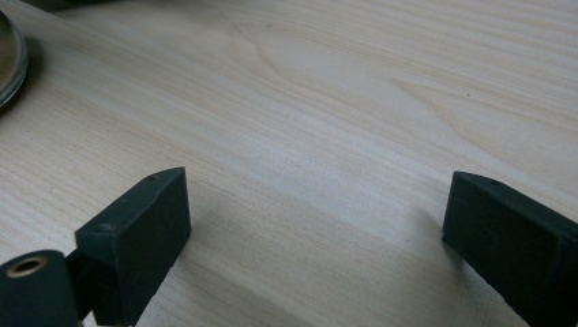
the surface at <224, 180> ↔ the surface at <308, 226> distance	28 mm
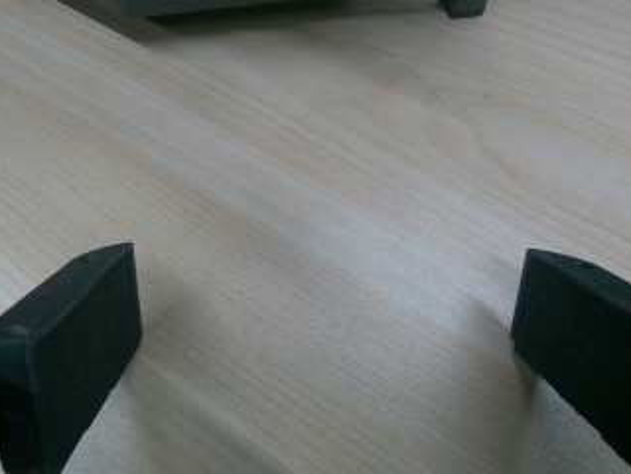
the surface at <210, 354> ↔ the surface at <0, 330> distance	38 mm
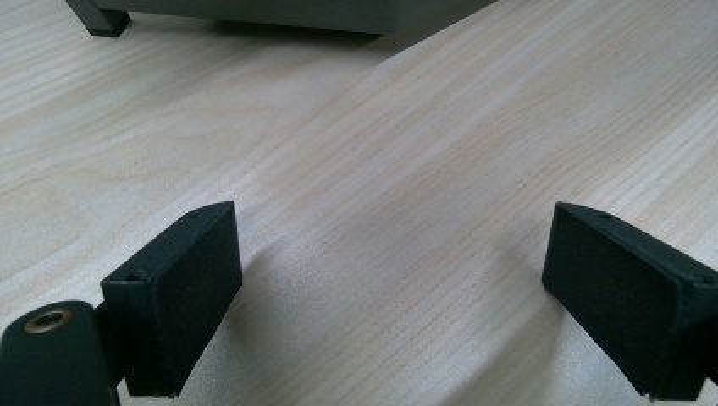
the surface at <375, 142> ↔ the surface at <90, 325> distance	92 mm
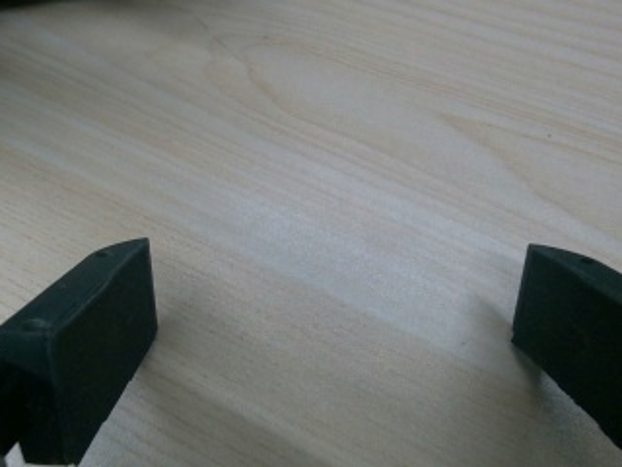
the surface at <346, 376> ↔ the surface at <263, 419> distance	16 mm
